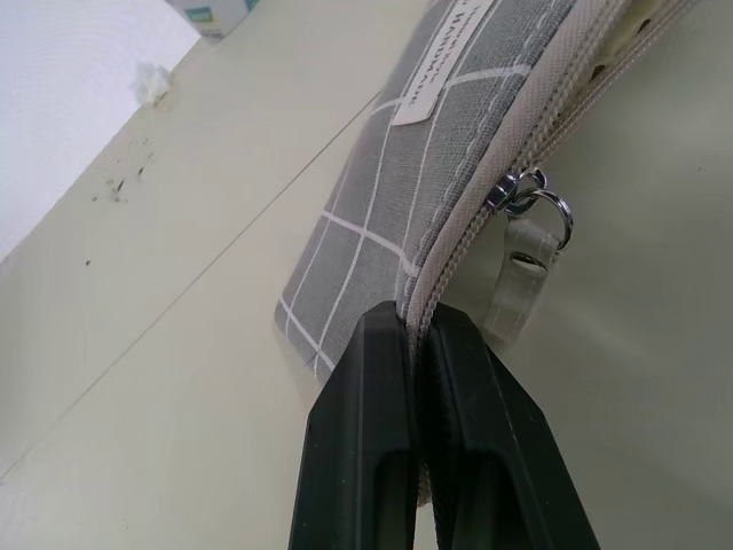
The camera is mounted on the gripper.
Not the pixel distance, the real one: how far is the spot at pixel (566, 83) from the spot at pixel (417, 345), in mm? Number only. 49
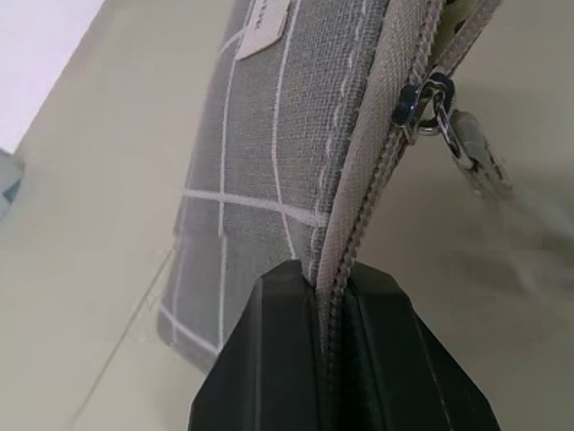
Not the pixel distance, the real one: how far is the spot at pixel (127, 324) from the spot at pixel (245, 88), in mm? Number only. 165
